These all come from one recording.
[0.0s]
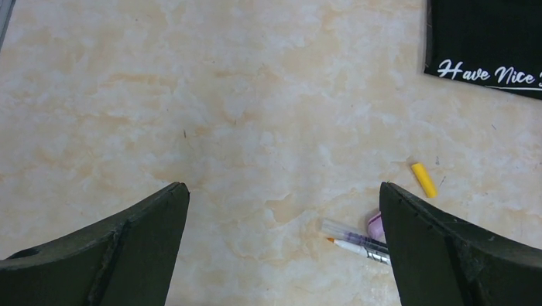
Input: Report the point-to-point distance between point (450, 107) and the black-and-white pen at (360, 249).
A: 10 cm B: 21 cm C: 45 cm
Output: B
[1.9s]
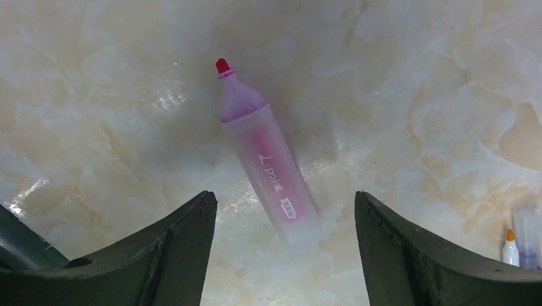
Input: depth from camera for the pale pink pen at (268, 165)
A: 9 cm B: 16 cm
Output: B
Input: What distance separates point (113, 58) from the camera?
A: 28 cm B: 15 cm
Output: B
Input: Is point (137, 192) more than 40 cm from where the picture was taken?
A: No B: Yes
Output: A
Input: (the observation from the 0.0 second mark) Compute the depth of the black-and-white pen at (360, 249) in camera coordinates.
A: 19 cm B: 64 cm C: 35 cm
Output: C
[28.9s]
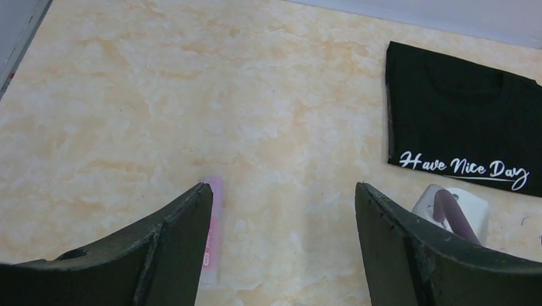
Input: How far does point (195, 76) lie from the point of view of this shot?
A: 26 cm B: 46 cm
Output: B
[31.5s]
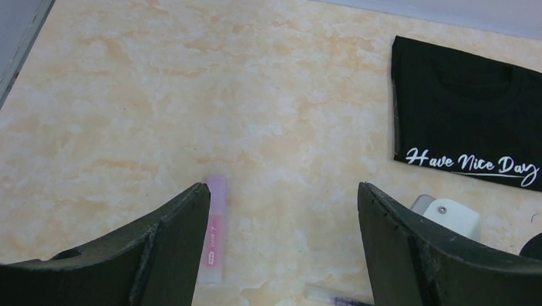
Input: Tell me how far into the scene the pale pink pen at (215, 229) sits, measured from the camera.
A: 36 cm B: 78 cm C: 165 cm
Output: A
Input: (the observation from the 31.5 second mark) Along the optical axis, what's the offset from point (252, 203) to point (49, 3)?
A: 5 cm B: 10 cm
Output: B
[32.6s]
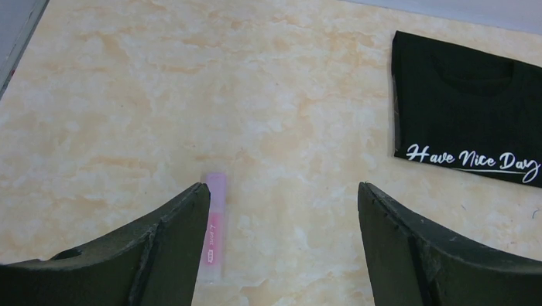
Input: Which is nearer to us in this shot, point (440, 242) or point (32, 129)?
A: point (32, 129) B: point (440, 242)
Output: B
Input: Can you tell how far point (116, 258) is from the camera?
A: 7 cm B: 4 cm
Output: A
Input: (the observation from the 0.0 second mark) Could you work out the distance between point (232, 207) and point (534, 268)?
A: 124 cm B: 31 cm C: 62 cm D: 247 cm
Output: B
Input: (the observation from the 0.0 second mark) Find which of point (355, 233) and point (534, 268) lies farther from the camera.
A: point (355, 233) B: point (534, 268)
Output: A
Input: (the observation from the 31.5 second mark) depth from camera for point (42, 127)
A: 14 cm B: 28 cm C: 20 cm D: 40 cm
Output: D
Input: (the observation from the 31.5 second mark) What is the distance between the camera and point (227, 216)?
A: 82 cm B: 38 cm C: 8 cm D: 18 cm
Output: B
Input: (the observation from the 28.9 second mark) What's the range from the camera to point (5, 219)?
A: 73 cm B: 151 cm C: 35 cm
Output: C
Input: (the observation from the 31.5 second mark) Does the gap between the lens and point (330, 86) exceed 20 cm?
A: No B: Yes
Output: B
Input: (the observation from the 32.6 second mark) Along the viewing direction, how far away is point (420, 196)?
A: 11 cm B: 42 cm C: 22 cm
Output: B
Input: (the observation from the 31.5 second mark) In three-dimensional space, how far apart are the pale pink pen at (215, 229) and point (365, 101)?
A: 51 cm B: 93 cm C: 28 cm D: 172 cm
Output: C
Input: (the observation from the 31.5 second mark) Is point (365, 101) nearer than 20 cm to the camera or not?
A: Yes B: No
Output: B
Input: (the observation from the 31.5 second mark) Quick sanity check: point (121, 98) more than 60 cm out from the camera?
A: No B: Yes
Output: A
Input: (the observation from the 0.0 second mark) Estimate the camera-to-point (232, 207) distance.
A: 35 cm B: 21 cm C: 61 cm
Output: A
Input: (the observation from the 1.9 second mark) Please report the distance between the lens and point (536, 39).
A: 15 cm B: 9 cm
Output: A
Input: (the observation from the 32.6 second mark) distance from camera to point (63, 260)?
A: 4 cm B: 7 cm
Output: B
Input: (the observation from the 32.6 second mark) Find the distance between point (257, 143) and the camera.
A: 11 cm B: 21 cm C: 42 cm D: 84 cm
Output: C
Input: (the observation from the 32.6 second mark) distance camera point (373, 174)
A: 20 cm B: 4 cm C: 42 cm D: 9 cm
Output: C
